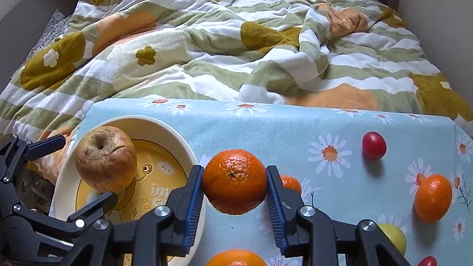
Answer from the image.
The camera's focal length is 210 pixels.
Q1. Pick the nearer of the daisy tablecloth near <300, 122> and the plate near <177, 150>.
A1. the plate

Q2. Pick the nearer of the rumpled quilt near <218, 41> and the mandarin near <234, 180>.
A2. the mandarin

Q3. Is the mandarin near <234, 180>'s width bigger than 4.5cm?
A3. no

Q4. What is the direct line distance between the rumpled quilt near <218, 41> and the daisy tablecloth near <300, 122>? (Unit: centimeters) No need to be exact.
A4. approximately 44cm

